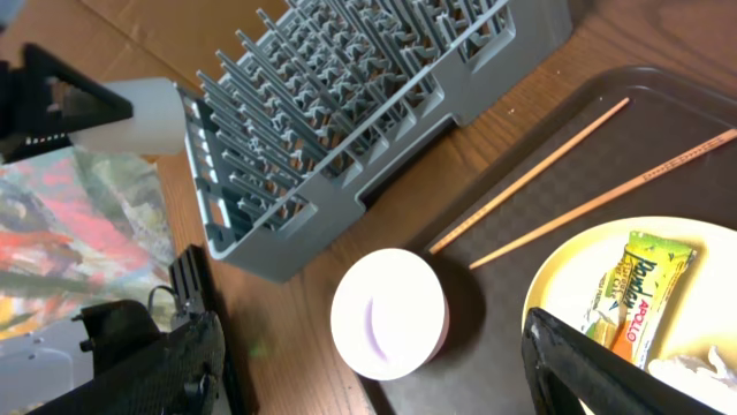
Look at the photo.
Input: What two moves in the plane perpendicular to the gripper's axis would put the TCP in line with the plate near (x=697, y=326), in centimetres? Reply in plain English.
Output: Aligning the claw with the plate near (x=697, y=326) in the tool frame takes 23.6 centimetres to the right and 11.7 centimetres down.
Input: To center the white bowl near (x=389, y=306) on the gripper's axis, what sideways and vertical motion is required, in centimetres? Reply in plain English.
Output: To center the white bowl near (x=389, y=306) on the tool axis, the gripper moves 2.4 centimetres to the right and 18.7 centimetres down.
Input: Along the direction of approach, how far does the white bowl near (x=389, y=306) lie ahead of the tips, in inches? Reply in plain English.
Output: Moving straight along its axis, the tool tip reaches the level of the white bowl near (x=389, y=306) after 9.5 inches.
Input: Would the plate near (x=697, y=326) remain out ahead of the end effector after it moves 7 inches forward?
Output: nope
